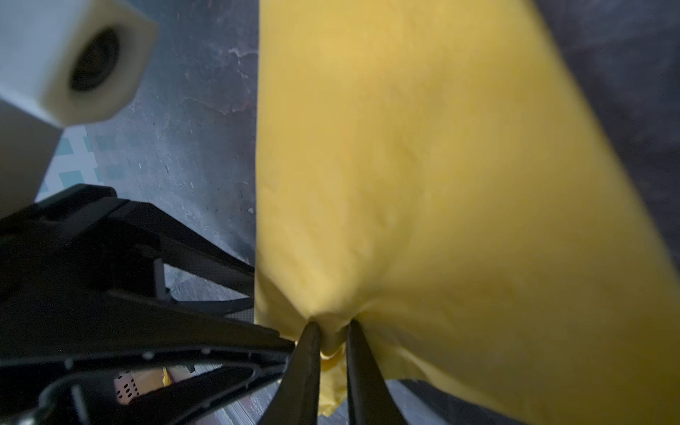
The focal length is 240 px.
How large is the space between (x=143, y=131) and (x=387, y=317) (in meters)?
0.24

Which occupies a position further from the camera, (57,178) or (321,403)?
(57,178)

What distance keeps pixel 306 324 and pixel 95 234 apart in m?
0.08

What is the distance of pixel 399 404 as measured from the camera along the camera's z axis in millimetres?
90

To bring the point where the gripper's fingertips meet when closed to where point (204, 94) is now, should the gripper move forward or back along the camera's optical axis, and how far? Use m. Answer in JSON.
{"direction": "forward", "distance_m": 0.025}

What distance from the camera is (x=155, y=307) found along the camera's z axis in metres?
0.07

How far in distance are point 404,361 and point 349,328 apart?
0.02 meters

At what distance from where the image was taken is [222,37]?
0.10 meters

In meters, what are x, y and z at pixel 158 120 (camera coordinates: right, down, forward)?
(-0.127, -0.056, 0.172)

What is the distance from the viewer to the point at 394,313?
7.5cm

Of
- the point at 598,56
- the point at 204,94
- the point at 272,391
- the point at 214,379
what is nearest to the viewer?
the point at 598,56

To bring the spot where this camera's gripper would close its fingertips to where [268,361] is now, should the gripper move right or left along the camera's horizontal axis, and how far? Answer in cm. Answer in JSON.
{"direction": "left", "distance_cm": 2.3}

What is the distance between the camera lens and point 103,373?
61 millimetres

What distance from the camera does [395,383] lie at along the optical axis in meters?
0.09

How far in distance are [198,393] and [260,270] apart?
4.4 centimetres

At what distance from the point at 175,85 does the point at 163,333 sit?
0.13 metres

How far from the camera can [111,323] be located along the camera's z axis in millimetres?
64

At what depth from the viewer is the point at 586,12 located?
38 millimetres

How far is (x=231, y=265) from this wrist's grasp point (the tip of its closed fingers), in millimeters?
52

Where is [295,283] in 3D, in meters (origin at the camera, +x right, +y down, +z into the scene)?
(-0.016, 0.030, 0.096)

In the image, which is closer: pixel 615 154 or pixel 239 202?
pixel 615 154

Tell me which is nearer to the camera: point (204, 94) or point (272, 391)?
point (204, 94)

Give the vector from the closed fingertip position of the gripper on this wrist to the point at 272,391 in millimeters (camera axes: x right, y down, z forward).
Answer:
(-43, 77, 77)

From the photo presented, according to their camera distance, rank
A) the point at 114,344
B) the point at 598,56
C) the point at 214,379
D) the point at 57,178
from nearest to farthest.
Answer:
the point at 598,56 → the point at 114,344 → the point at 214,379 → the point at 57,178

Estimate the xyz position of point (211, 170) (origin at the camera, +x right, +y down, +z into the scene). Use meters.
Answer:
(-0.071, -0.018, 0.138)

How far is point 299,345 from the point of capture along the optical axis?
0.08m

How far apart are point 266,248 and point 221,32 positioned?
0.280 feet
